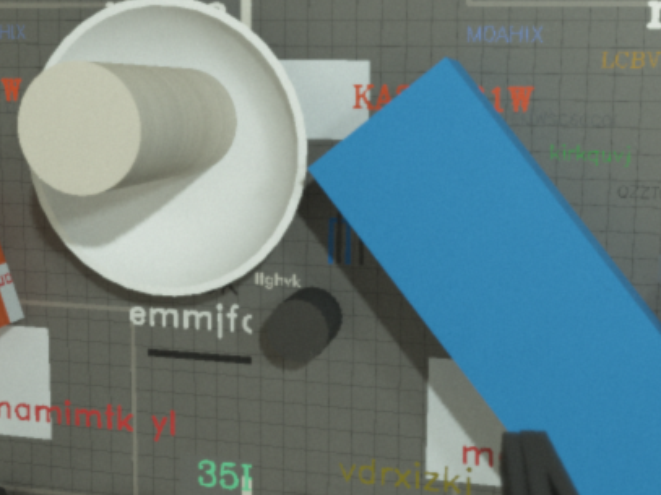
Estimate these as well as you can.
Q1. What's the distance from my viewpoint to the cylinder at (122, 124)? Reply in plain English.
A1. From the viewpoint of this photo, the cylinder at (122, 124) is 24.4 centimeters away.

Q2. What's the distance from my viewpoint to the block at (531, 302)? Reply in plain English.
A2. From the viewpoint of this photo, the block at (531, 302) is 26.6 centimeters away.

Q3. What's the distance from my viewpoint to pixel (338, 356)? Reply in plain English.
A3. From the viewpoint of this photo, pixel (338, 356) is 32.5 centimeters away.

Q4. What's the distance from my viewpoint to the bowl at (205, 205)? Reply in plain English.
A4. From the viewpoint of this photo, the bowl at (205, 205) is 32.4 centimeters away.

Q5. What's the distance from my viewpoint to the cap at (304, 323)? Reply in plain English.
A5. From the viewpoint of this photo, the cap at (304, 323) is 30.4 centimeters away.

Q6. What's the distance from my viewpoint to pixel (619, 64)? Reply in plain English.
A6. From the viewpoint of this photo, pixel (619, 64) is 28.1 centimeters away.

